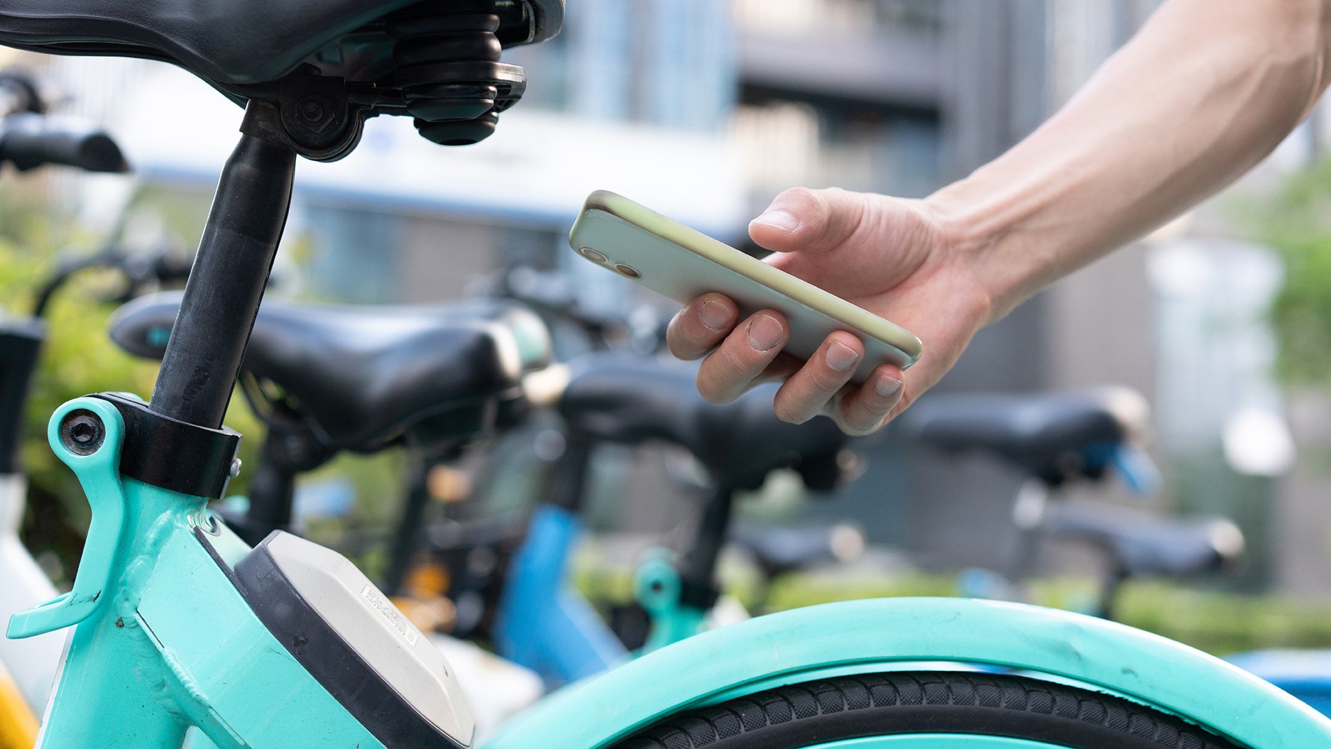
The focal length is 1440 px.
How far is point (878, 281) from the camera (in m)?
0.715
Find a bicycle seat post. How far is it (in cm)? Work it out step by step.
Pixel: (227, 280)
Endpoints: (184, 422), (266, 109)
Apparent size = √((266 − 184)² + (422 − 109)²) = 324 px
True size ≈ 12.7 cm
Distance from the camera = focal length × true size ÷ apparent size = 1440 × 12.7 ÷ 324 = 56.4 cm
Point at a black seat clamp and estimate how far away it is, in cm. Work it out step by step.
Pixel: (173, 451)
Endpoints: (92, 396), (231, 477)
Apparent size = √((231 − 92)² + (477 − 396)²) = 161 px
True size ≈ 6.2 cm
Distance from the camera = focal length × true size ÷ apparent size = 1440 × 6.2 ÷ 161 = 55.5 cm
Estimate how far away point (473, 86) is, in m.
0.552
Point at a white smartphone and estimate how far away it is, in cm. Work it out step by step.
Pixel: (728, 276)
Endpoints: (579, 218), (917, 358)
Apparent size = √((917 − 579)² + (358 − 218)²) = 366 px
True size ≈ 14.4 cm
Distance from the camera = focal length × true size ÷ apparent size = 1440 × 14.4 ÷ 366 = 56.7 cm
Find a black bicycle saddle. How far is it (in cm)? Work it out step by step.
Pixel: (370, 360)
Endpoints: (111, 336), (542, 364)
Apparent size = √((542 − 111)² + (364 − 336)²) = 432 px
True size ≈ 24.4 cm
Distance from the camera = focal length × true size ÷ apparent size = 1440 × 24.4 ÷ 432 = 81.3 cm
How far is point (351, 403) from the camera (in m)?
0.803
